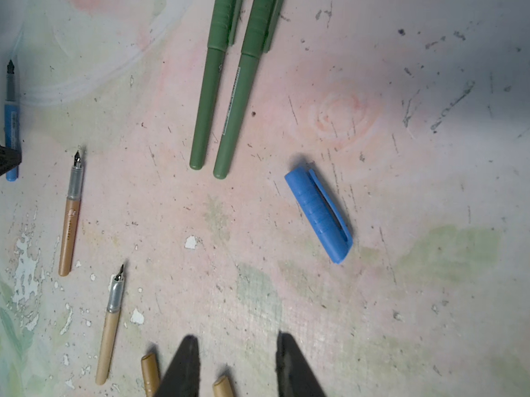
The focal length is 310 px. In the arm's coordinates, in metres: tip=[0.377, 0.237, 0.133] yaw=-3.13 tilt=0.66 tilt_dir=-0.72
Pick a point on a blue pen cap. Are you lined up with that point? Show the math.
Blue pen cap: at (319, 208)
Spot straight below the gripper: (323, 251)
Error right in the picture ≈ 0.000 m
Error up in the picture ≈ 0.027 m
Picture right, in the arm's axes = (cos(yaw), sin(yaw)) = (cos(-3.13), sin(-3.13)) = (-1.000, -0.012)
Picture up, in the arm's axes = (-sin(yaw), cos(yaw)) = (0.012, -1.000)
Move = error right × picture right + error up × picture up = 0.000 × (-1.000, -0.012) + 0.027 × (0.012, -1.000) = (0.000, -0.027) m
Target = tip + move = (0.377, 0.237) + (0.000, -0.027) = (0.377, 0.210) m
Distance to move = √(0.000² + (-0.027)²) = 0.027 m
Lined up (within 0.02 m)? 0.027 ≥ 0.02, so no
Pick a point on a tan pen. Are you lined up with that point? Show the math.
Tan pen: at (117, 284)
Spot straight below the gripper: (323, 251)
Error right in the picture ≈ -0.178 m
Error up in the picture ≈ -0.049 m
Picture right, in the arm's axes = (cos(yaw), sin(yaw)) = (cos(-3.13), sin(-3.13)) = (-1.000, -0.012)
Picture up, in the arm's axes = (-sin(yaw), cos(yaw)) = (0.012, -1.000)
Move = error right × picture right + error up × picture up = -0.178 × (-1.000, -0.012) + (-0.049) × (0.012, -1.000) = (0.177, 0.051) m
Target = tip + move = (0.377, 0.237) + (0.177, 0.051) = (0.554, 0.288) m
Distance to move = √(0.177² + 0.051²) = 0.184 m
Lined up (within 0.02 m)? 0.184 ≥ 0.02, so no
